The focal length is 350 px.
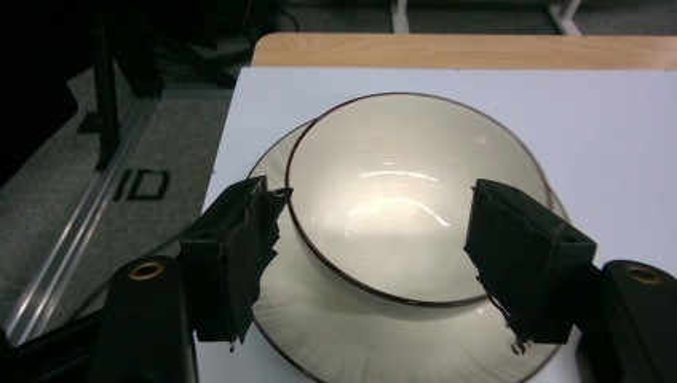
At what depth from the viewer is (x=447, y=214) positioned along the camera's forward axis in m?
0.213

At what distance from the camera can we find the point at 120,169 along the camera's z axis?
1051 mm

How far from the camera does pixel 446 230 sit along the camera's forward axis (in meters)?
0.208

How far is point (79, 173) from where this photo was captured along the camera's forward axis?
103.6 centimetres

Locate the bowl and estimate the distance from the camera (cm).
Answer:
[415,192], 22.2 cm

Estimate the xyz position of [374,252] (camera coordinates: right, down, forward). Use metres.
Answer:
(0.022, 0.036, 0.202)

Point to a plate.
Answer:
(334, 335)

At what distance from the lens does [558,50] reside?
37.0cm

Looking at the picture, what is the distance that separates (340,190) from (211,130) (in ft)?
3.447

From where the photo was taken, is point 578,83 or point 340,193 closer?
point 340,193

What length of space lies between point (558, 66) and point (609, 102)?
0.271ft

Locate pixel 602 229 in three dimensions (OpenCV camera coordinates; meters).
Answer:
(0.167, 0.024, 0.215)

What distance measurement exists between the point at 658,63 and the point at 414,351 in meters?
0.410

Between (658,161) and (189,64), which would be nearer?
(658,161)

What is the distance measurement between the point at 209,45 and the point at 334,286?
1417 mm

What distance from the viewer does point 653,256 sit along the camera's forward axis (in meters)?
0.205

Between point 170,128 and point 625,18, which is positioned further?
point 625,18

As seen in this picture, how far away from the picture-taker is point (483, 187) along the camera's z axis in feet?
0.313

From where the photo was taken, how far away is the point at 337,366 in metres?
0.154
